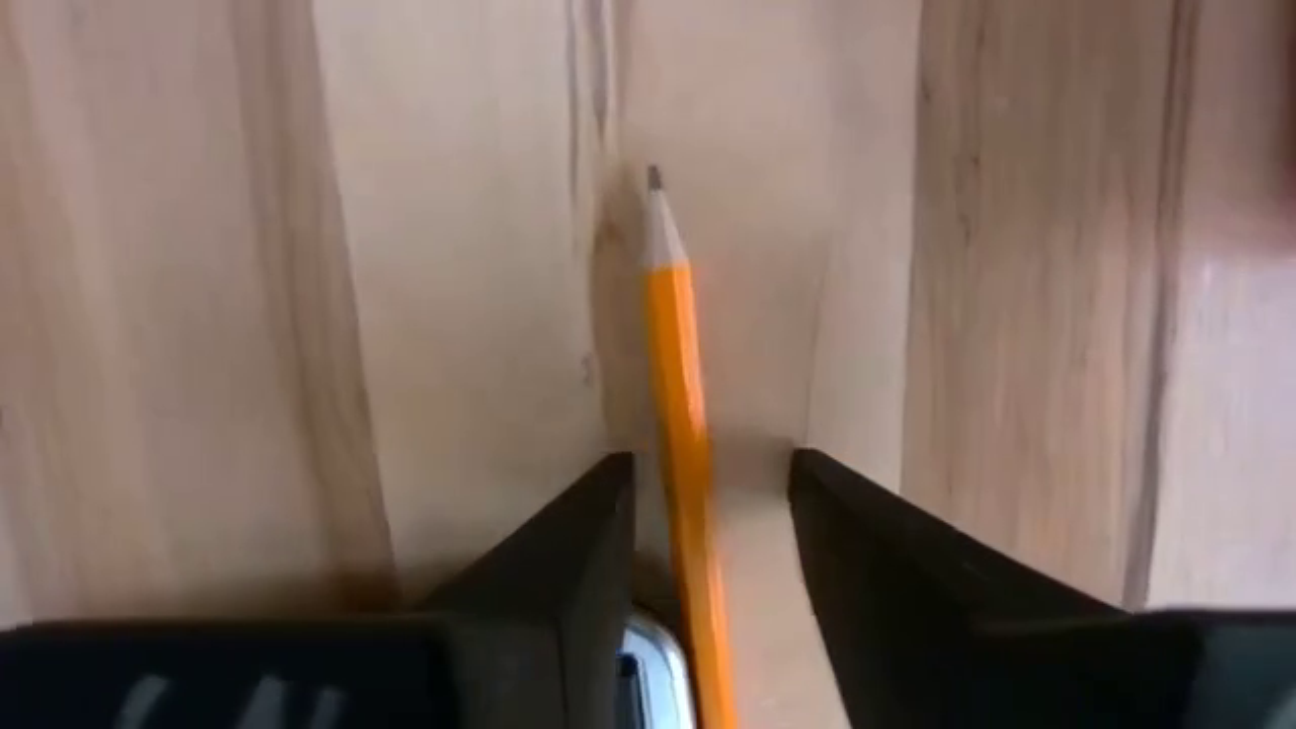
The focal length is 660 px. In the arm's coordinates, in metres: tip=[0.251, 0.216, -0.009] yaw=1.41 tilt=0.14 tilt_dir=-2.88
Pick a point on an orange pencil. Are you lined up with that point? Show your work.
Orange pencil: at (673, 385)
Where the gripper would land: (724, 476)
Gap right in the image ≈ -0.008 m
Gap up in the image ≈ 0.017 m
Image right, in the arm's axes = (cos(yaw), sin(yaw)) = (cos(1.41), sin(1.41)) = (0.160, 0.987)
Image up, in the arm's axes = (-sin(yaw), cos(yaw)) = (-0.987, 0.160)
Move = gap right × image right + gap up × image up = -0.008 × (0.160, 0.987) + 0.017 × (-0.987, 0.160) = (-0.018, -0.005) m
Target = tip + move = (0.251, 0.216) + (-0.018, -0.005) = (0.233, 0.211) m
Distance to move = √((-0.018)² + (-0.005)²) = 0.019 m
Lined up (within 0.02 m)? 0.019 < 0.02, so yes
